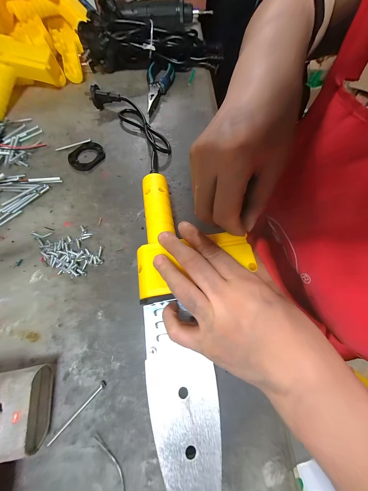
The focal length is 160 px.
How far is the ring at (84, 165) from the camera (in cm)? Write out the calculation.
Edge pixels: (72, 167), (101, 145)
Real span ≈ 6.1 cm
Span in pixels = √((101 - 72)² + (167 - 145)²) = 36 px
Depth = focal length × real span / span in pixels = 160 × 6.1 / 36 = 27.1 cm
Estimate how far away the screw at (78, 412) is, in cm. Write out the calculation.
Edge pixels: (106, 381), (49, 446)
Real span ≈ 8.4 cm
Span in pixels = √((106 - 49)² + (446 - 381)²) = 86 px
Depth = focal length × real span / span in pixels = 160 × 8.4 / 86 = 15.6 cm
